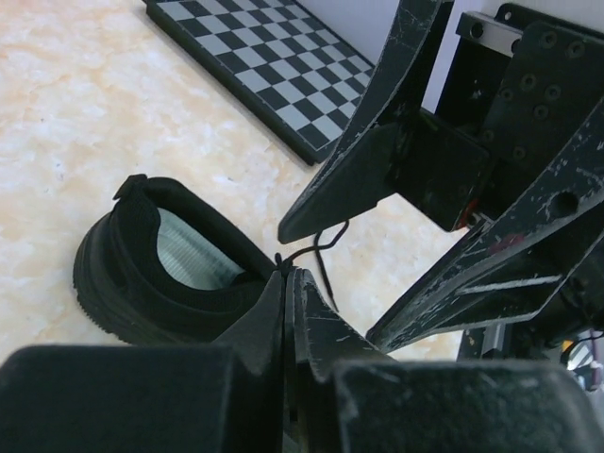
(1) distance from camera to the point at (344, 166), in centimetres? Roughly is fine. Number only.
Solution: 18
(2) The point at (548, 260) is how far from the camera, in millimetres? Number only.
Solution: 162
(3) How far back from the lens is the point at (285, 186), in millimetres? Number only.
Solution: 463
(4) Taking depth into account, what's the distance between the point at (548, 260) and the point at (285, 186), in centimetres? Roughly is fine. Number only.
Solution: 33
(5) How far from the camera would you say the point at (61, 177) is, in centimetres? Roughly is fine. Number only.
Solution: 34
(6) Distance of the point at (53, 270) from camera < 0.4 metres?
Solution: Yes.
